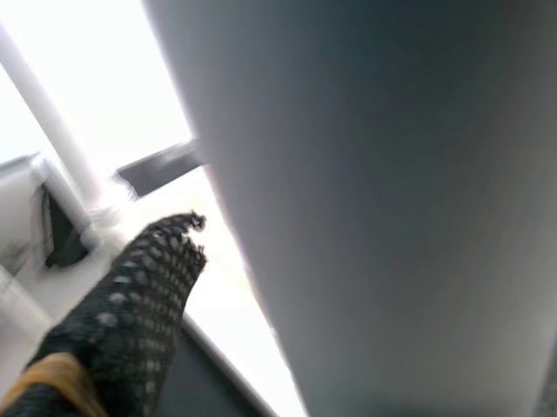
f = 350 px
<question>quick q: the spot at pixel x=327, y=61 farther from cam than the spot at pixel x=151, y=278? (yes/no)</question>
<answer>no</answer>
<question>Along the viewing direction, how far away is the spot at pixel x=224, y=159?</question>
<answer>2.3 in</answer>
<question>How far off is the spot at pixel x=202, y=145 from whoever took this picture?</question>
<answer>2.3 in</answer>
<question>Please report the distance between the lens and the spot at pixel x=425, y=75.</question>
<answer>1.6 in</answer>
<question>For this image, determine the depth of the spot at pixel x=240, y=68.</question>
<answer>1.9 in</answer>
